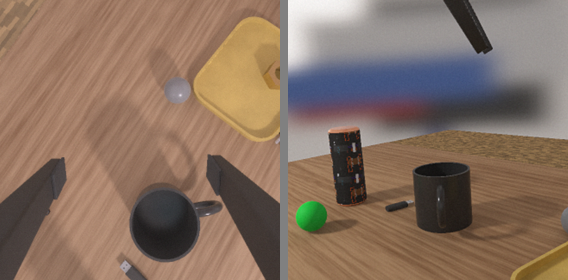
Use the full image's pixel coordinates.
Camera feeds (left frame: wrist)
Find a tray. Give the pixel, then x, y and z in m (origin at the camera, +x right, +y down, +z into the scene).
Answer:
(245,83), at (0.164, -0.088, 0.386)

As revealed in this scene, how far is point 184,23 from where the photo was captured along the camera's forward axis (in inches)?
15.83

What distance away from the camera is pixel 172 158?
0.38m

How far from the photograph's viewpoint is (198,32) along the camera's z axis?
1.311 feet

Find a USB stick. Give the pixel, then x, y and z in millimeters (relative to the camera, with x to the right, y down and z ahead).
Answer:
(135, 276), at (-6, 184, 364)

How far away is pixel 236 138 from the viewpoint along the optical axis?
15.05 inches

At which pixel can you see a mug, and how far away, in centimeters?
(167, 221), 37.3 centimeters

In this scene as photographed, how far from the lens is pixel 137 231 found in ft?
1.10

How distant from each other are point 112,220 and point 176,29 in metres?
0.32

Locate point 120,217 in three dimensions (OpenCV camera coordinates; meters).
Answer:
(-0.028, 0.112, 0.381)

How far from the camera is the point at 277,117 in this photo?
1.243 feet

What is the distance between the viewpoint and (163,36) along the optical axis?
402 mm

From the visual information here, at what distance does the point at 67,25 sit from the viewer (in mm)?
411

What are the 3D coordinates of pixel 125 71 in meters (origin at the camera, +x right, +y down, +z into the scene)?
(-0.024, -0.111, 0.400)

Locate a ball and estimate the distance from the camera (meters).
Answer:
[177,90], 0.353 meters
